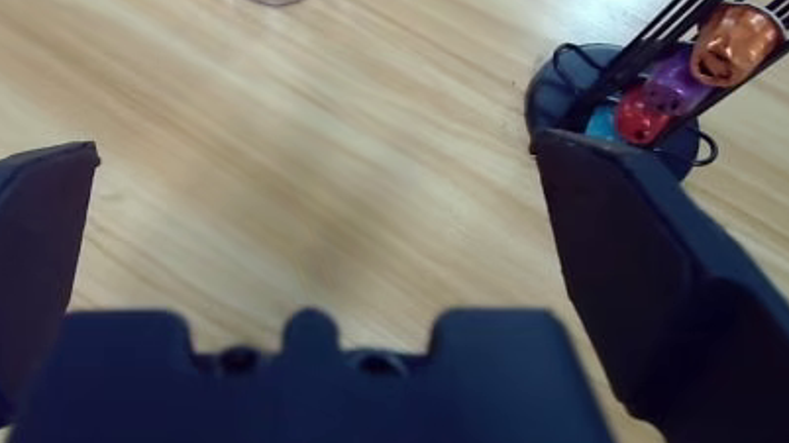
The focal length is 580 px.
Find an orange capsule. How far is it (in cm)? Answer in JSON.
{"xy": [738, 34], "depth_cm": 24.5}
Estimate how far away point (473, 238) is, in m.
0.355
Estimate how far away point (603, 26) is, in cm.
41.5
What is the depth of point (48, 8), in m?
0.391
